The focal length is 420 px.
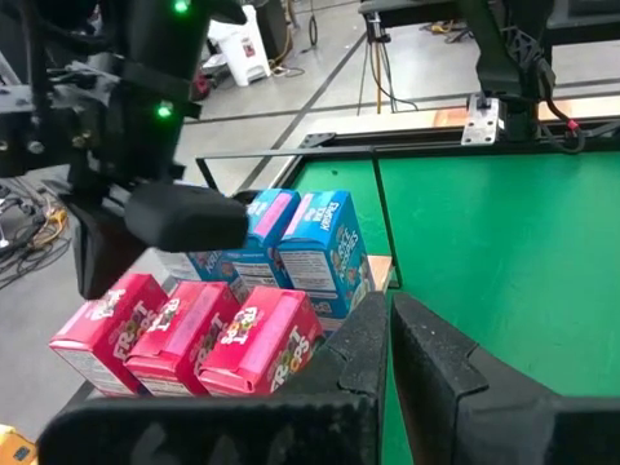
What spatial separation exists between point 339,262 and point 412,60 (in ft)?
11.543

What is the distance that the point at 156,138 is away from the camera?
25.8 centimetres

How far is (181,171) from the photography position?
28.8 cm

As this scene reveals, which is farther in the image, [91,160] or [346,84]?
[346,84]

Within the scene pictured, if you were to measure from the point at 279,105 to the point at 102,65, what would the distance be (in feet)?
11.105

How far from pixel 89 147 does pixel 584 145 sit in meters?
0.605

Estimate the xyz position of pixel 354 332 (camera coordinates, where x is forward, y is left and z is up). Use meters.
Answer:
(0.079, -0.009, -0.019)

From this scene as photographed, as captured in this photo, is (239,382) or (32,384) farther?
(32,384)

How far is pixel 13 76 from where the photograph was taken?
473.9 cm

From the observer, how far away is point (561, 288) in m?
0.407

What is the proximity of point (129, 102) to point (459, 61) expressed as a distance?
3.418 metres

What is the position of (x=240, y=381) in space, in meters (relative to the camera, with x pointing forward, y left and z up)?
(0.235, 0.038, -0.083)

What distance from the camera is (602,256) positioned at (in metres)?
0.420

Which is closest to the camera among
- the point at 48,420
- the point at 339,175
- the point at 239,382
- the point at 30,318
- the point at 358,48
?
the point at 239,382

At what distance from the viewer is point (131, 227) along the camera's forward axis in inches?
8.85

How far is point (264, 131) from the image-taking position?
10.436ft

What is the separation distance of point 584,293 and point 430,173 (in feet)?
0.965

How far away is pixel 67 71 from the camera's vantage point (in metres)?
0.248

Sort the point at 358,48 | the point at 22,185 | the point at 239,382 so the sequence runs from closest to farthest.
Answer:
the point at 239,382
the point at 22,185
the point at 358,48

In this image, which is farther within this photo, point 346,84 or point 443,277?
point 346,84

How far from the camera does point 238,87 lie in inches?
162.61

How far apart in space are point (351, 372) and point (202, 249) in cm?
17.6

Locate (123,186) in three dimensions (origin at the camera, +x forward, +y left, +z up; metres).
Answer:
(0.255, 0.108, 0.027)
